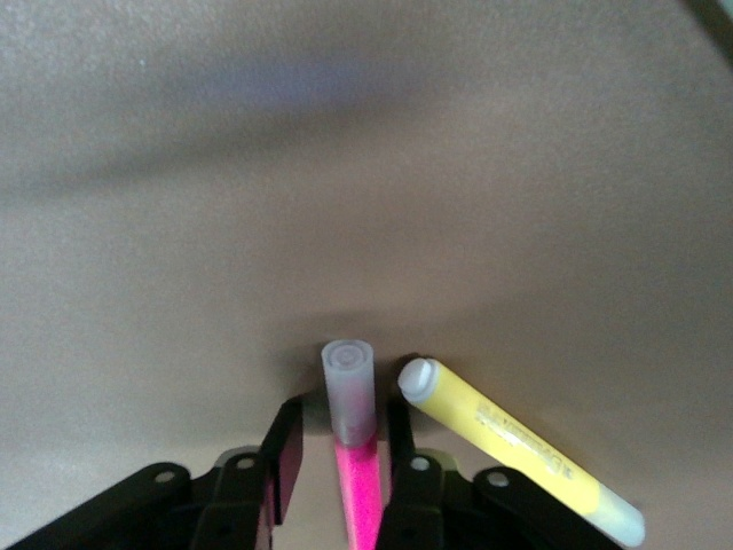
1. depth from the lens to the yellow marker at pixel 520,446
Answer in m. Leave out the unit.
0.152
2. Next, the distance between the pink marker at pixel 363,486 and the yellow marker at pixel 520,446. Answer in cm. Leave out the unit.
5.9
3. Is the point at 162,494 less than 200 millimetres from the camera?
yes
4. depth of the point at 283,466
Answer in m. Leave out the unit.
0.132
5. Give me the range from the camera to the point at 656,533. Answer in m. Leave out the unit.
0.199
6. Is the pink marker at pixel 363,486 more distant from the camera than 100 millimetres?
yes
